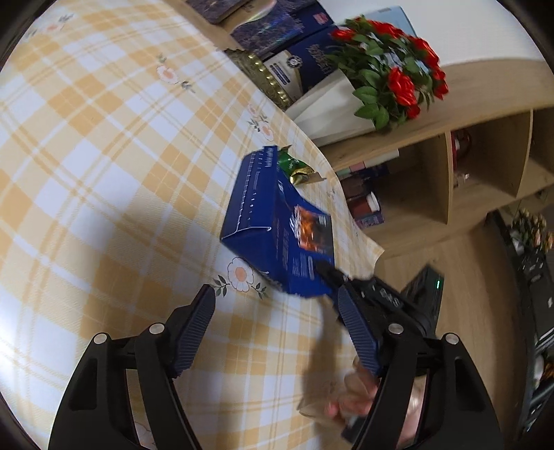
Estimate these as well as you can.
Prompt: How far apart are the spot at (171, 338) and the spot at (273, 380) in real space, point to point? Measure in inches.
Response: Approximately 5.8 inches.

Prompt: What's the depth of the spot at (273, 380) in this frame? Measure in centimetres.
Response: About 16.8 centimetres.

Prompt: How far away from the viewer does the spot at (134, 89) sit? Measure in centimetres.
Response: Somewhere near 12.2 centimetres.

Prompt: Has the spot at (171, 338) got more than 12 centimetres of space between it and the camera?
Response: no

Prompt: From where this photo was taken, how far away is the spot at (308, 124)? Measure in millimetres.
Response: Close to 440 millimetres.

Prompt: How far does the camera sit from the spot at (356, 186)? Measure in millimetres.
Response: Somewhere near 639 millimetres.

